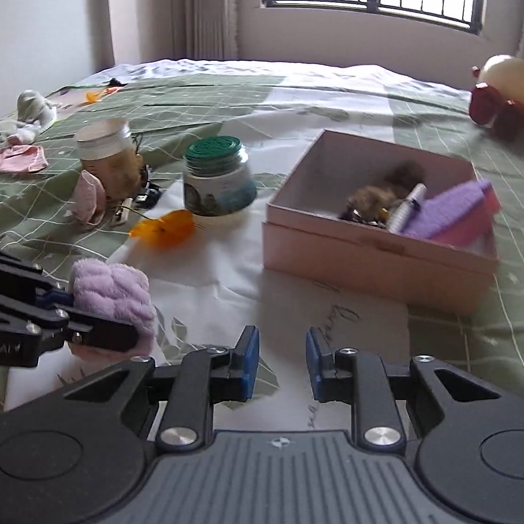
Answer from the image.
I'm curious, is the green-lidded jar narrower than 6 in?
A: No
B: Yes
B: Yes
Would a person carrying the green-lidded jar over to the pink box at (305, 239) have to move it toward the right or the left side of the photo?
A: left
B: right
B: right
